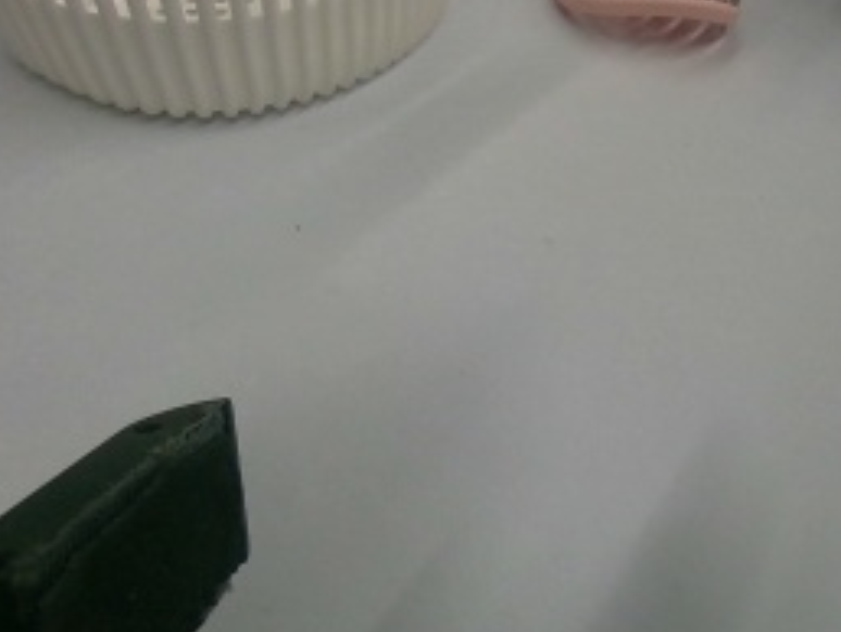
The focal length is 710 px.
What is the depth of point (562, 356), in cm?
17.3
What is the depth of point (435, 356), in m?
0.168
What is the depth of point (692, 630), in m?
0.138
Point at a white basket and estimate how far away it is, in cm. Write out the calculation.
Pixel: (180, 50)
Edge pixels: (14, 52), (405, 52)
Span in pixels = 405 − 14 = 391 px
Physical span ≈ 10.9 cm
Distance = focal length × physical span ÷ span in pixels = 710 × 10.9 ÷ 391 = 19.8 cm
